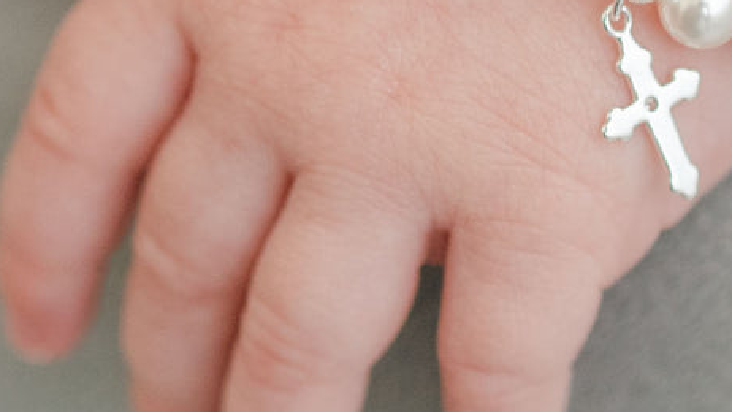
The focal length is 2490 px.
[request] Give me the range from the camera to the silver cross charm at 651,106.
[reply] 0.18 m
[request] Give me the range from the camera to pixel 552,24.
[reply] 0.18 m
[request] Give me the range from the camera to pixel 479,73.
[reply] 0.18 m
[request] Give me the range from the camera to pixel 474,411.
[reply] 0.18 m
